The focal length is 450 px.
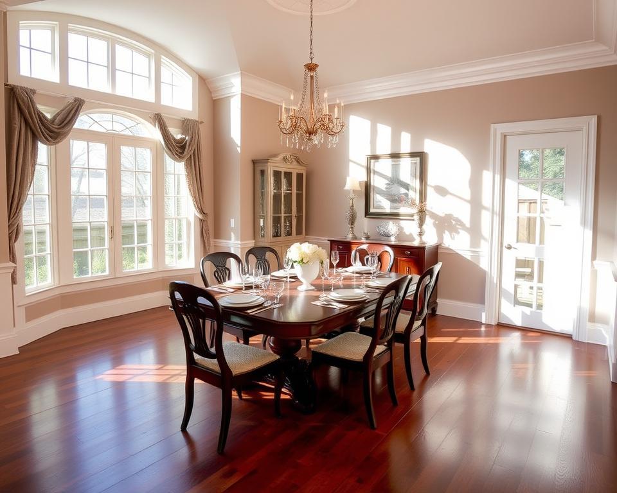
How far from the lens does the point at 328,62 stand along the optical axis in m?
5.92

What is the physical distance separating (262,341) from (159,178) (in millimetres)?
2801

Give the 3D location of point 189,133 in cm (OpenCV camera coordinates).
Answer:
(-158, -150, 602)

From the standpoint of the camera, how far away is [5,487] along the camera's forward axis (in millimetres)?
2326

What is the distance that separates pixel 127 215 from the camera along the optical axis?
225 inches

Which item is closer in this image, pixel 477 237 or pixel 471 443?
pixel 471 443

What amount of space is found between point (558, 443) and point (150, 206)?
509cm

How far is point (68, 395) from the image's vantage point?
342cm

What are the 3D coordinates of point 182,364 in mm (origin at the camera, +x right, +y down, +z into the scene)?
(-1127, 1058, 4062)

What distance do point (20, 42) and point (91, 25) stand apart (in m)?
0.85

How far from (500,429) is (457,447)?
41cm

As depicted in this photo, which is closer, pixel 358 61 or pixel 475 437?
pixel 475 437

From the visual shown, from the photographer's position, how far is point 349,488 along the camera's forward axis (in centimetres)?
234

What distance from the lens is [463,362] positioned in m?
4.17

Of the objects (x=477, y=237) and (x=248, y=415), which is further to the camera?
(x=477, y=237)

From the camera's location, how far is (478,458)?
8.61ft

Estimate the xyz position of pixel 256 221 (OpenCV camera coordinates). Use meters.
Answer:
(-0.74, -0.35, 6.36)

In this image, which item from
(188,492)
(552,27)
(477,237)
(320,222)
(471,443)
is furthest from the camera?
(320,222)

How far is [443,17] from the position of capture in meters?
4.78

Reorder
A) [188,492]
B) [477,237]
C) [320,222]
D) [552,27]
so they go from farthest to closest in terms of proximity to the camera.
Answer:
[320,222] > [477,237] > [552,27] > [188,492]

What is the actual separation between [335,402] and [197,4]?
427 cm

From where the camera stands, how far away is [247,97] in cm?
614

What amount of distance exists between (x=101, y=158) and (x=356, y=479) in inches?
181
